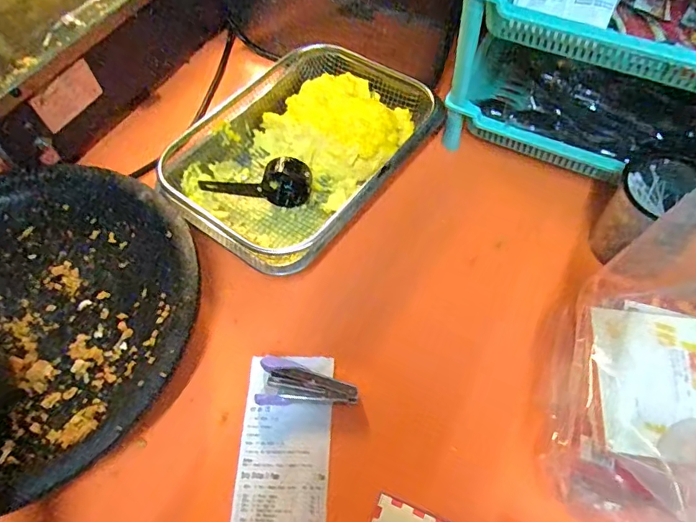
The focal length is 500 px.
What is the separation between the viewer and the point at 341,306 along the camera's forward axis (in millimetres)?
526

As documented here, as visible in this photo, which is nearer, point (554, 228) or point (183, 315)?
point (183, 315)

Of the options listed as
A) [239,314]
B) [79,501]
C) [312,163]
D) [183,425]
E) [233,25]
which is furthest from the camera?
[233,25]

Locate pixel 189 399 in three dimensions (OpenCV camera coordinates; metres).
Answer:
(-0.149, 0.130, 0.470)

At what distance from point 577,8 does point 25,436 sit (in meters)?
0.611

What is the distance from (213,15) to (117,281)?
16.73 inches

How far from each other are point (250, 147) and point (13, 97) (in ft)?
0.821

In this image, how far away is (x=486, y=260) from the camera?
0.550m

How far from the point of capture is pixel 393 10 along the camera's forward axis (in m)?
0.799

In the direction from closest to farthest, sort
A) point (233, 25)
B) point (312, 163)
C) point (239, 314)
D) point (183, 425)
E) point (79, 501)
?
1. point (79, 501)
2. point (183, 425)
3. point (239, 314)
4. point (312, 163)
5. point (233, 25)

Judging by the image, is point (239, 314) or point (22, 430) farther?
point (239, 314)

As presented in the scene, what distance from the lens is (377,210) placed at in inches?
23.13

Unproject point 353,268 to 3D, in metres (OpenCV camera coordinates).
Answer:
(0.006, 0.008, 0.547)

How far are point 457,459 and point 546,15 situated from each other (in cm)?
41.0

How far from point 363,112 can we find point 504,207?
19.9 centimetres

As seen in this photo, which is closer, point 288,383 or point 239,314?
point 288,383

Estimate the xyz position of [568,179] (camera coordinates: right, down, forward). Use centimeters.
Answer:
(26.3, -9.6, 59.4)

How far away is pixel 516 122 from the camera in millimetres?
569

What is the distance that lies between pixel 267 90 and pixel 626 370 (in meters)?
0.498

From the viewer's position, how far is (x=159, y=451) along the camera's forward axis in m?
0.442

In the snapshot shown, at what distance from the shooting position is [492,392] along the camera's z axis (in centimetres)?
46.3

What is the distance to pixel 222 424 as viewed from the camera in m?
0.467

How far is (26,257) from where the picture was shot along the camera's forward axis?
511mm
